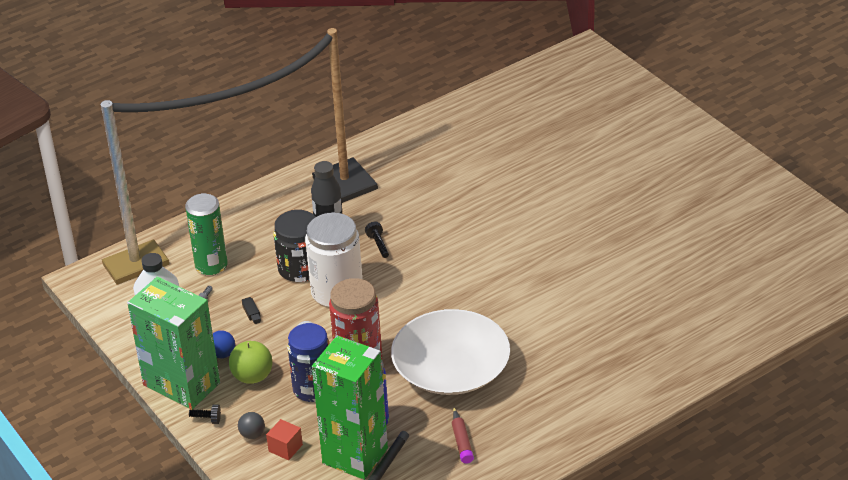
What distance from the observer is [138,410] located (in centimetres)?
376.2

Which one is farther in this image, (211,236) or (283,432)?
(211,236)

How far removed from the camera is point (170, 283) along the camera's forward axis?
9.185 ft

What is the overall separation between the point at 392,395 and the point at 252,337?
0.26 metres

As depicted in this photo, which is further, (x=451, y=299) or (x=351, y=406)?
(x=451, y=299)

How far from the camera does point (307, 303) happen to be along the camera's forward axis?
3.01 metres

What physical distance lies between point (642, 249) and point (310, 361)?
616mm

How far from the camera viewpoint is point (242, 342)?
2.87 m

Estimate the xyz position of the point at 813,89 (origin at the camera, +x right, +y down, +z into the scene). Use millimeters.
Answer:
(911, -352, 4468)

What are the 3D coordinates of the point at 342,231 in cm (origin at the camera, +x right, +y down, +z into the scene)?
(-12.5, -1.3, 293.2)

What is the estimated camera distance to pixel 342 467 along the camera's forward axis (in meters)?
2.73

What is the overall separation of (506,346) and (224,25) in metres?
2.11

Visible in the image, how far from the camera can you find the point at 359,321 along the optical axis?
2.80 m

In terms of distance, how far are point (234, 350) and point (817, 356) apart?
1425 millimetres

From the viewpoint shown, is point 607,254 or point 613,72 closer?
point 607,254

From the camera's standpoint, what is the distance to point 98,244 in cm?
414.7

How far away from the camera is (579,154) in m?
3.27

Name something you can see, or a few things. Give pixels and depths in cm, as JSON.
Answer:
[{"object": "box", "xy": [174, 342], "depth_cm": 276.0}, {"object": "bolt", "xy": [375, 234], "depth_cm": 310.0}]
